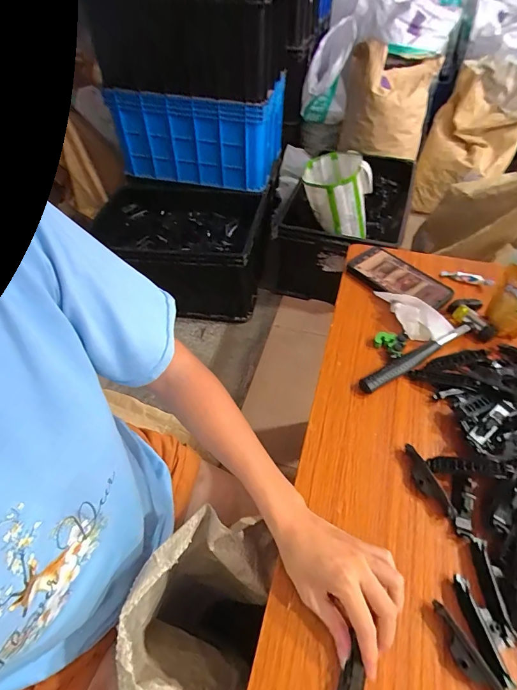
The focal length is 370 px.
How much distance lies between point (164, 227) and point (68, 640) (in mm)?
1435

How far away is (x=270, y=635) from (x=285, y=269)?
1.291 m

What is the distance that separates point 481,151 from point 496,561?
1818 millimetres

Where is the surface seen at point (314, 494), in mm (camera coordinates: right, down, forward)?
(62, 167, 412)

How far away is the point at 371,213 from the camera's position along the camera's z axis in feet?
4.778

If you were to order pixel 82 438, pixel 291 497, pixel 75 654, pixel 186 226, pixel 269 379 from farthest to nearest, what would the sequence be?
pixel 186 226 > pixel 269 379 > pixel 75 654 > pixel 291 497 > pixel 82 438

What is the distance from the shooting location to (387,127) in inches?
63.63

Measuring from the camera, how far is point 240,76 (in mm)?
1222

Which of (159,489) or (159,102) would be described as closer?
(159,489)

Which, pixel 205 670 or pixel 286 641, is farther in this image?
pixel 205 670

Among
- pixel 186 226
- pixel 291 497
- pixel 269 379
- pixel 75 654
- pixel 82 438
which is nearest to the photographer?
pixel 82 438

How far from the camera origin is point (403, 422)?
458 mm

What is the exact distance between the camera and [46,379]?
260 millimetres

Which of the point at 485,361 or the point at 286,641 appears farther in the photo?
the point at 485,361

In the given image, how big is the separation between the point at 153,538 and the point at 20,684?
6.95 inches

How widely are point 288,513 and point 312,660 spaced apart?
0.117 meters

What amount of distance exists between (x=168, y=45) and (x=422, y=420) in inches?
60.72

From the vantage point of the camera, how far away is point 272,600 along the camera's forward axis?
34.1 centimetres

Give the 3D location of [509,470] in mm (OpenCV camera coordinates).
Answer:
(259, 130, 381)

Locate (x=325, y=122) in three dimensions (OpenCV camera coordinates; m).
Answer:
(0.380, -1.254, 2.077)

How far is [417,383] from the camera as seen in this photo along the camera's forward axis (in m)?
0.487

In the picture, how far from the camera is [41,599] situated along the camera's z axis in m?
0.281

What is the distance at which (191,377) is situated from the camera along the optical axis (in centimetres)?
39.4
